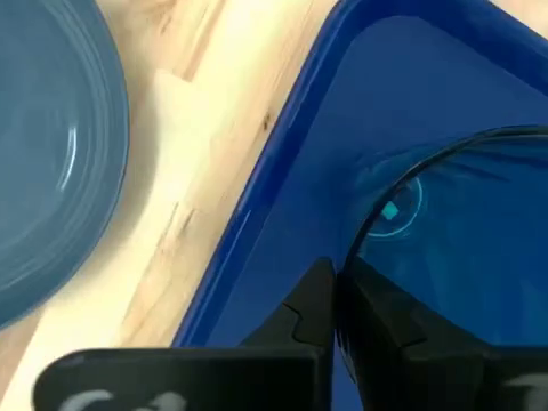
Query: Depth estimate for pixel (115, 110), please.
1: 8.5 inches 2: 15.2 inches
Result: 1: 8.5 inches
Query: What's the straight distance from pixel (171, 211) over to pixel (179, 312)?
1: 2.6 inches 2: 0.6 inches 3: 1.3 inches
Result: 1: 2.6 inches
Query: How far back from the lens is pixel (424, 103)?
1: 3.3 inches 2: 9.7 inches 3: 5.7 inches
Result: 2: 9.7 inches
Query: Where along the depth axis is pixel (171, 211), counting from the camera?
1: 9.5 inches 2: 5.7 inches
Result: 1: 9.5 inches
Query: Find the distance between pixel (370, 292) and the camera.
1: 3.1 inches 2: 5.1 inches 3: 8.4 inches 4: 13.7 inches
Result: 1: 3.1 inches
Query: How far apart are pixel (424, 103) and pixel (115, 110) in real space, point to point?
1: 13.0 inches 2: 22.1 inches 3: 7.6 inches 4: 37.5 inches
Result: 3: 7.6 inches
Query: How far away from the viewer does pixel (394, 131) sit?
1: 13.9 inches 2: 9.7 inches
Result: 2: 9.7 inches
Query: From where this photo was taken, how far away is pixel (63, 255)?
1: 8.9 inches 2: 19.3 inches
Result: 1: 8.9 inches
